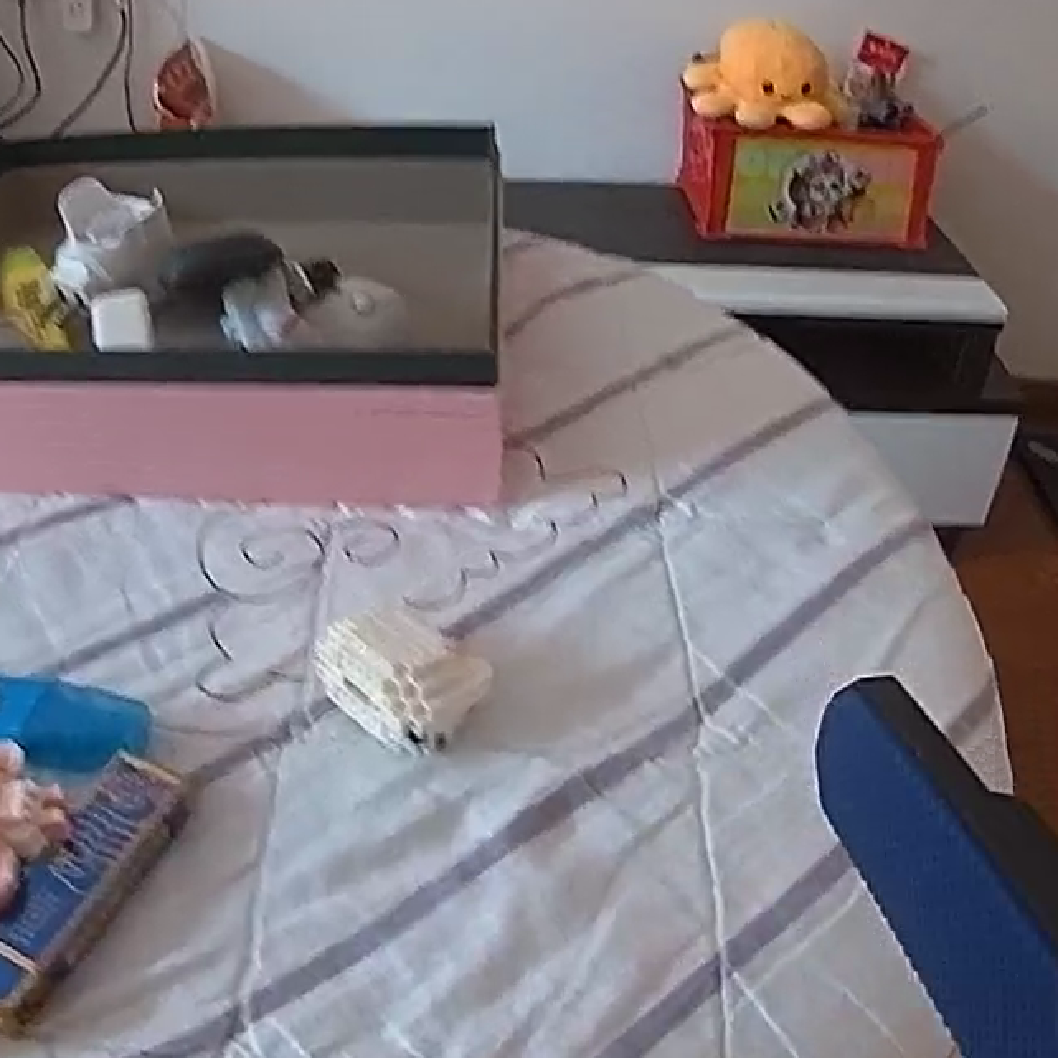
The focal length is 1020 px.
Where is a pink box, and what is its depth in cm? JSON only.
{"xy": [137, 431], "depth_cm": 34.0}
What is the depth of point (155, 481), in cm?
35.1
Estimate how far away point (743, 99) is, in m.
1.173
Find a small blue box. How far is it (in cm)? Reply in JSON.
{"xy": [73, 890], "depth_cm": 20.9}
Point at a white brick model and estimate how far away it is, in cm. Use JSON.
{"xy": [401, 674], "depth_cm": 24.9}
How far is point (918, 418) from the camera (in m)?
1.158
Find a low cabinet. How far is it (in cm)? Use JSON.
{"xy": [834, 301], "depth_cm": 111.6}
